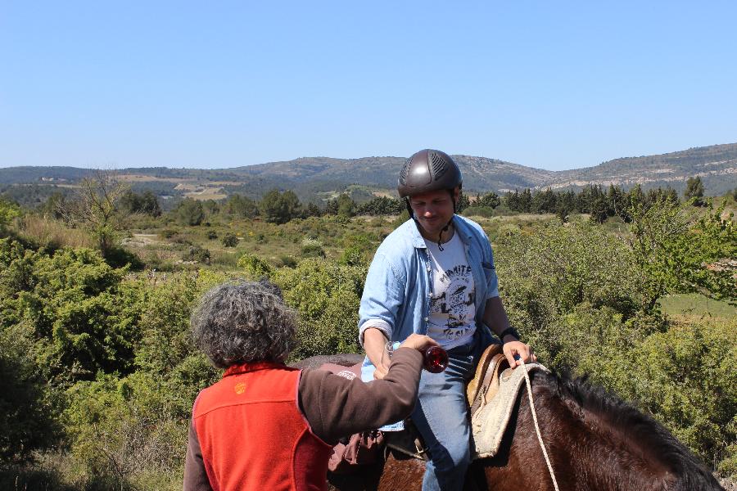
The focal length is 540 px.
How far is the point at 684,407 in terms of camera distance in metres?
8.12

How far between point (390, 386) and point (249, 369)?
1.85 ft

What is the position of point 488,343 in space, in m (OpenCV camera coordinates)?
(0.77, 0.63, 3.48)

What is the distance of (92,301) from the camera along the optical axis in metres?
14.1

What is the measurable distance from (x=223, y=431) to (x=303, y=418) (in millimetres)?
316

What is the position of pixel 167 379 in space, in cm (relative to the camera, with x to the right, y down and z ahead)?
(-374, 249, 1002)

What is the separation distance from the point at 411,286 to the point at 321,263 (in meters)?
10.7

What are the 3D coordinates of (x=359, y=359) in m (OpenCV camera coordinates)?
(-0.08, 0.95, 4.47)

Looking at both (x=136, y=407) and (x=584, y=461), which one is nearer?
(x=584, y=461)

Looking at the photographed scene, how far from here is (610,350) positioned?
10164mm

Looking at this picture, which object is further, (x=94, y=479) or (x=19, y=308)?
(x=19, y=308)

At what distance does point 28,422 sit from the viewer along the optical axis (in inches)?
323

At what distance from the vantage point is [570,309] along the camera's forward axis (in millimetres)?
17531

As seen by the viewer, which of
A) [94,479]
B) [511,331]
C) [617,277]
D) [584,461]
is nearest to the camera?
[584,461]

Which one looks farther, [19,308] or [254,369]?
[19,308]

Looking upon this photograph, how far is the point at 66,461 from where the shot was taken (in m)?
7.90

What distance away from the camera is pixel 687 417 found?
8234mm

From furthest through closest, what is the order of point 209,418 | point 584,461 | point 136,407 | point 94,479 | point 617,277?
1. point 617,277
2. point 136,407
3. point 94,479
4. point 584,461
5. point 209,418

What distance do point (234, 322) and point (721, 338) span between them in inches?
359

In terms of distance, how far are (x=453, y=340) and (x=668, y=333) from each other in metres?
7.60

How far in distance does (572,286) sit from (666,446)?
663 inches

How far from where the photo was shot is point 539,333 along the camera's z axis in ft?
39.6

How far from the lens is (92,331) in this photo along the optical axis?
544 inches
